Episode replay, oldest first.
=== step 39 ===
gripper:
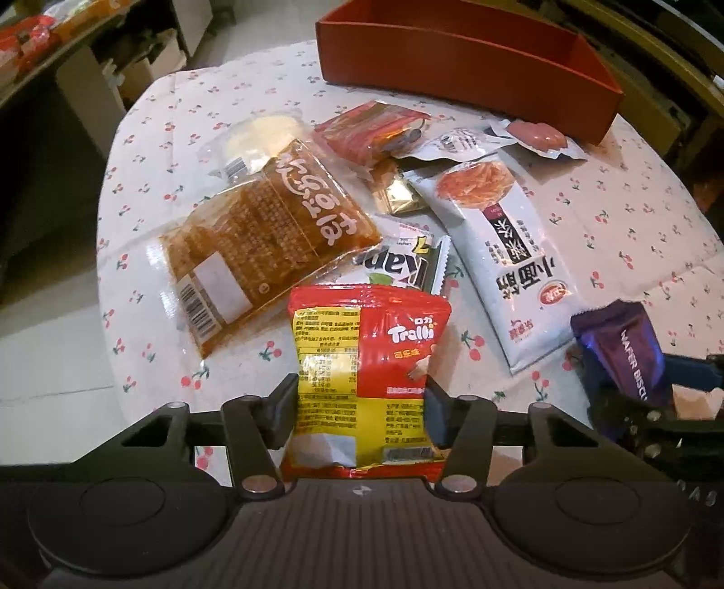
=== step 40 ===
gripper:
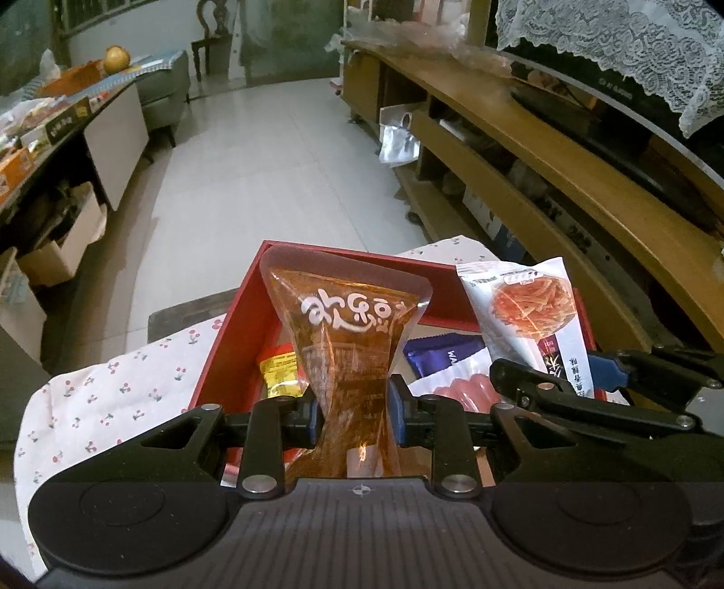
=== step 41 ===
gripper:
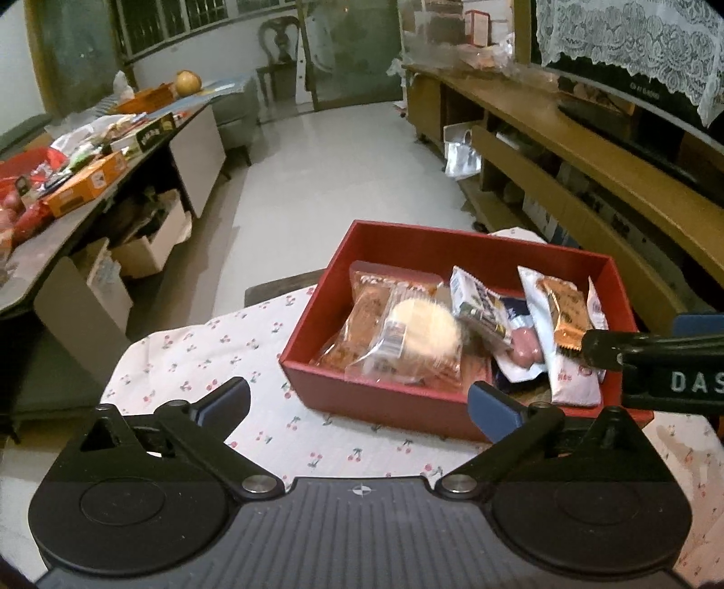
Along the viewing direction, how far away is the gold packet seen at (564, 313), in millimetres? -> Roughly 251 mm from the viewpoint.
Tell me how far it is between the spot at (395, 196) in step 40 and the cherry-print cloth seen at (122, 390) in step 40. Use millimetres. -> Looks like 890 mm.
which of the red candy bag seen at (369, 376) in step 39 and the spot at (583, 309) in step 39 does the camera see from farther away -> The more distant is the spot at (583, 309) in step 39.
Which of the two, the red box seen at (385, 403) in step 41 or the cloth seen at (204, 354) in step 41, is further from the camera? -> The cloth is further away.
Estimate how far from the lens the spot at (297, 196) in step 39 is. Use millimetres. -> 165 mm from the camera.
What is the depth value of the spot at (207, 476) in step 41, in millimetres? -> The camera is 59 mm from the spot at (207, 476) in step 41.
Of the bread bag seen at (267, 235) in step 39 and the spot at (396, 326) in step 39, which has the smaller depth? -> The closer one is the spot at (396, 326) in step 39.
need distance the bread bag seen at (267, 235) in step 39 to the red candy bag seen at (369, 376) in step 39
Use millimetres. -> About 88 mm, straight-line.
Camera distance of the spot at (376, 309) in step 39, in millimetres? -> I'd say 148 mm.
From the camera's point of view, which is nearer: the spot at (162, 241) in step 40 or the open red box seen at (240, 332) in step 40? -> Looks like the open red box seen at (240, 332) in step 40.
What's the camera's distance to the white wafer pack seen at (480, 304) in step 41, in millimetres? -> The white wafer pack seen at (480, 304) in step 41 sits about 268 mm away.
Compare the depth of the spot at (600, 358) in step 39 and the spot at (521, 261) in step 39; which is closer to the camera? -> The spot at (600, 358) in step 39, I think.
